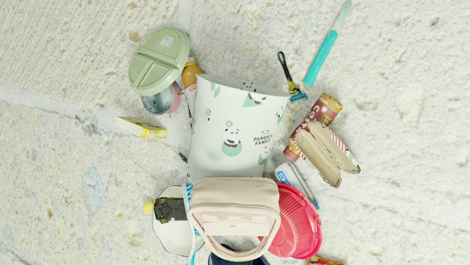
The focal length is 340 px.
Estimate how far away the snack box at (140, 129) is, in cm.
103.7
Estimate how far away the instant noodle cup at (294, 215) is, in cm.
80.1
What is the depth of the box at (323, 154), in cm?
75.1
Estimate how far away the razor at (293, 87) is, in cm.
84.3
